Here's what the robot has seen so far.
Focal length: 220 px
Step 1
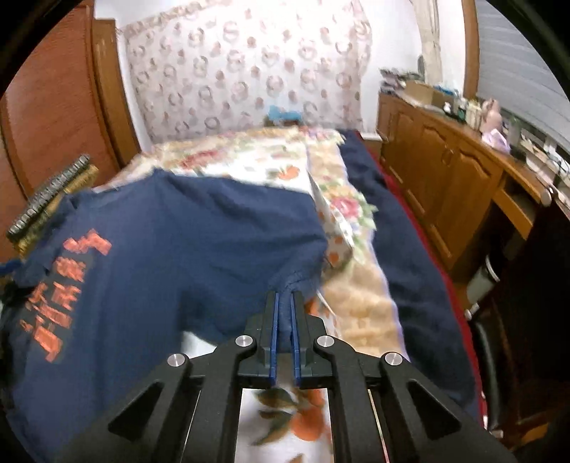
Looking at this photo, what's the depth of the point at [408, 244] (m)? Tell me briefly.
Close to 0.518 m.
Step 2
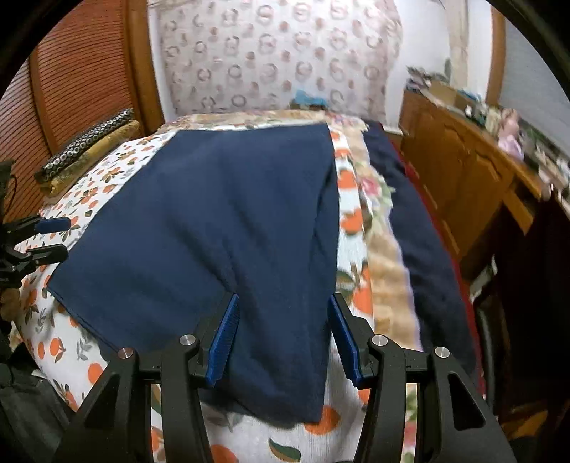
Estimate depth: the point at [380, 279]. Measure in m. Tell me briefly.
The camera is 0.430 m from the point at [380, 279].
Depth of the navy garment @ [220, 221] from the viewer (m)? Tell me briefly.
It's roughly 0.152 m from the lens.
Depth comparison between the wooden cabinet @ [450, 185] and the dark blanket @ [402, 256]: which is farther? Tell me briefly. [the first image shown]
The farther one is the wooden cabinet.
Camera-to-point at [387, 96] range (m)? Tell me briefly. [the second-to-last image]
Somewhere near 1.399 m.
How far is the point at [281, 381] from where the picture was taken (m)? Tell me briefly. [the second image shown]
Close to 0.095 m.
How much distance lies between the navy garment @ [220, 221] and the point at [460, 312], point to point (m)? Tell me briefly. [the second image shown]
About 0.510 m.
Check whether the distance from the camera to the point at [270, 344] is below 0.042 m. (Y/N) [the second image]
N
